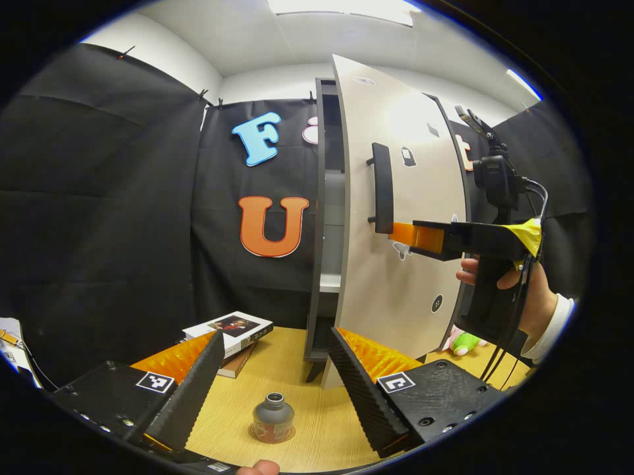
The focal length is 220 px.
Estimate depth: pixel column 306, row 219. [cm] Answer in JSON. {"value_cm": 89.0}
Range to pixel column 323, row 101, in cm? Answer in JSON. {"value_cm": 48.7}
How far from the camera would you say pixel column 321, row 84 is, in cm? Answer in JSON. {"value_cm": 45.0}
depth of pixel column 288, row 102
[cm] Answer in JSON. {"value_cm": 98.3}
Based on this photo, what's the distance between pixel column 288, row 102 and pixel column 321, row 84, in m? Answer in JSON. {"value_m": 0.685}
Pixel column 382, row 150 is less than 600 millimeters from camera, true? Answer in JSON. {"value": true}
